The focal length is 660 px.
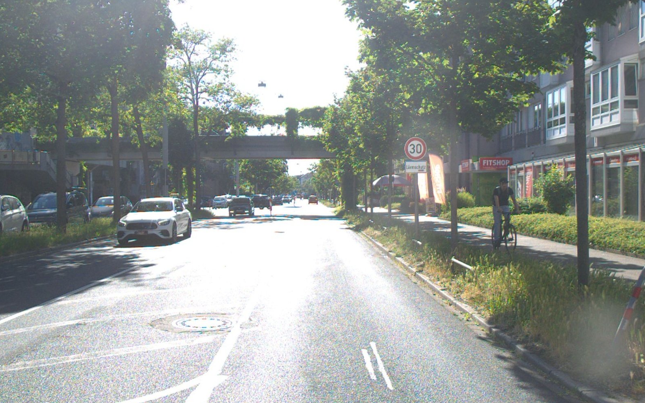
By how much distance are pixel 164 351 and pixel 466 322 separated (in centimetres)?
400

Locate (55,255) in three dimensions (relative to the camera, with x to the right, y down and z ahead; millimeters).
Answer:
(-7612, 1489, 18780)

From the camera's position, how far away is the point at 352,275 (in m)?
13.6

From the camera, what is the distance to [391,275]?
1375 cm

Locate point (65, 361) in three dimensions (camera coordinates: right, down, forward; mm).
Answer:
(-2390, 1417, 6116)

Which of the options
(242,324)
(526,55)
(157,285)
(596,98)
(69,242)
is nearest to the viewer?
(596,98)

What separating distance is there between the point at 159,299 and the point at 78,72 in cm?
1541

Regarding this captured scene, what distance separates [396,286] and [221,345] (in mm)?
5628

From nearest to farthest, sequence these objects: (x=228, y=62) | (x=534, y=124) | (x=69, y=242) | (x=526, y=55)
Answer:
(x=526, y=55)
(x=69, y=242)
(x=534, y=124)
(x=228, y=62)

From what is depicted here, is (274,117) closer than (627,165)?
No

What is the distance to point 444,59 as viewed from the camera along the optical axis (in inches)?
570

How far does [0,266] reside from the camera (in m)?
16.2

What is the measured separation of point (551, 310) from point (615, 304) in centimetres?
66

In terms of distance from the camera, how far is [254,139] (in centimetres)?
5526

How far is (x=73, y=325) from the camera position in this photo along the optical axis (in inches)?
306

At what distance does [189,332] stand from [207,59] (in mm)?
46404

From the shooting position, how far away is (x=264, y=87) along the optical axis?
4003 cm

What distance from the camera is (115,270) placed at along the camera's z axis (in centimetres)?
1406

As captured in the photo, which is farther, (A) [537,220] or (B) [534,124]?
(B) [534,124]

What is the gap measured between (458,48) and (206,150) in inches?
1766

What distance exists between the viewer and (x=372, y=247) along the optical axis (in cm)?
2146

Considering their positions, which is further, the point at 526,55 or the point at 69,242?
the point at 69,242

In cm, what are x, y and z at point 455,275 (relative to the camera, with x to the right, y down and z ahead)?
(243, 128, 1194)
